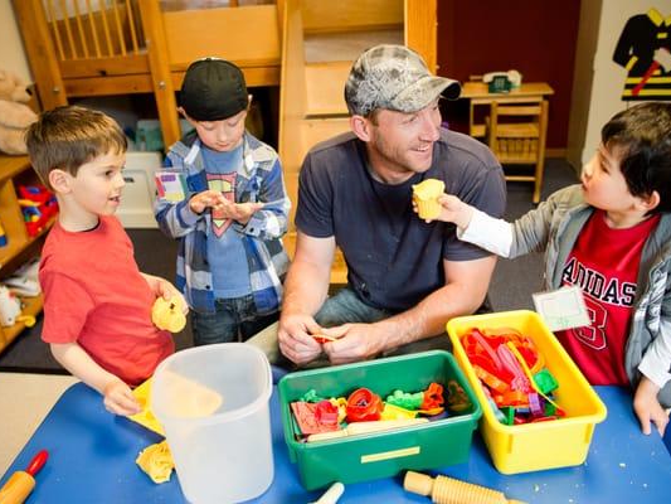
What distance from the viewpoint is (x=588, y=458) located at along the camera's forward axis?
1.06 metres

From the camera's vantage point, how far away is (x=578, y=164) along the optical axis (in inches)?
171

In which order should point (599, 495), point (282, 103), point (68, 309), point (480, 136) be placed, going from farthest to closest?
point (480, 136) → point (282, 103) → point (68, 309) → point (599, 495)

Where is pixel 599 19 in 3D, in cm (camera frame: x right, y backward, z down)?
(172, -382, -151)

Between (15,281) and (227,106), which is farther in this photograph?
(15,281)

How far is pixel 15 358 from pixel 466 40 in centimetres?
376

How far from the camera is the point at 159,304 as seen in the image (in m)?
1.41

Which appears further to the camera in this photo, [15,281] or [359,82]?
[15,281]

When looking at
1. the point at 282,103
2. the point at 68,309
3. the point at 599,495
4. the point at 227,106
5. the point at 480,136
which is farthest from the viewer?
the point at 480,136

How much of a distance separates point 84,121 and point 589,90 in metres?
3.69

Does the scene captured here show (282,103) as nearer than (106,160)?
No

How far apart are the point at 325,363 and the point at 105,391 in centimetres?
62

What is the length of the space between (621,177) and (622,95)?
10.6 feet

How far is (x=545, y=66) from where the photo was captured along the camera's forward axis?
451 cm

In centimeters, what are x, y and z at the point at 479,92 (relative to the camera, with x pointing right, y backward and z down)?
(100, -409, -112)

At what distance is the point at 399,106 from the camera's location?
4.62 ft

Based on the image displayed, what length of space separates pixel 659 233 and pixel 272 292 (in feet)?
3.61

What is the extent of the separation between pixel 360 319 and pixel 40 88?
278cm

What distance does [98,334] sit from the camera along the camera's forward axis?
1.38 m

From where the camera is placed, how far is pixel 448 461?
1043mm

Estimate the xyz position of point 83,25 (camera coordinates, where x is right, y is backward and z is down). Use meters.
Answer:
(-1.56, -3.56, -1.40)

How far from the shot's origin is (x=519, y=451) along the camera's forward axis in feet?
3.29

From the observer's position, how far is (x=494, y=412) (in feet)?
3.41
